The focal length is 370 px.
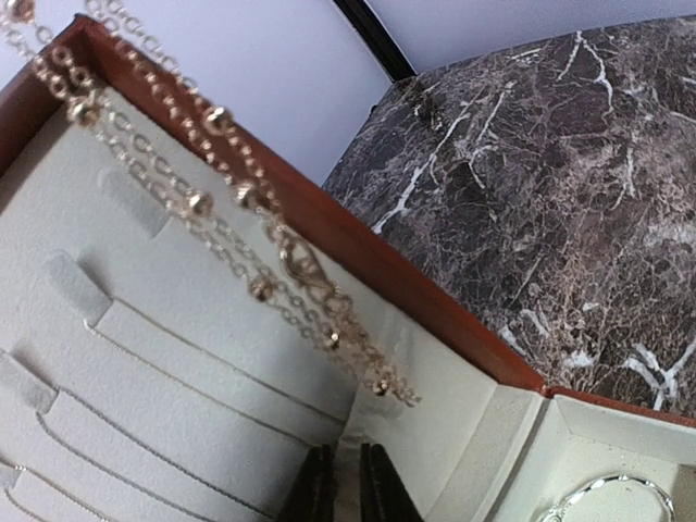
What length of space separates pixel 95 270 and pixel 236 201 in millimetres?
38

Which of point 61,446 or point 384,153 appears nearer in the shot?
point 61,446

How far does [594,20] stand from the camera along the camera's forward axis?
1.082 ft

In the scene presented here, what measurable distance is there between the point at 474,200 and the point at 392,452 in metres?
0.22

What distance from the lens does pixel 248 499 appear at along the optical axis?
8.3cm

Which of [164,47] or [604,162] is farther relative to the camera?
[164,47]

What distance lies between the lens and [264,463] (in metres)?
0.09

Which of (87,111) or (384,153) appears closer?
(87,111)

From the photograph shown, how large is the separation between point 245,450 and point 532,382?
9.2 centimetres

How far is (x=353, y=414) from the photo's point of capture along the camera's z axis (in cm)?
9.9

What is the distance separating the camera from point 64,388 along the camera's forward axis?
0.07 metres

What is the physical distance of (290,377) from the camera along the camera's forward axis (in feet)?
0.30

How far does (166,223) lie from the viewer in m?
0.08

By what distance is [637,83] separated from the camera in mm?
219

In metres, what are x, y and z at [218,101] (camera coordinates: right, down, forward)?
(-0.142, -0.189, 0.396)

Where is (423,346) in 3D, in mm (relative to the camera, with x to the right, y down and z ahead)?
(26, 25, 110)

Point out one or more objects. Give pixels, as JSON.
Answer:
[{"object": "gold chain", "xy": [260, 288]}]

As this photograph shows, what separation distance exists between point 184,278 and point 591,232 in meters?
0.22
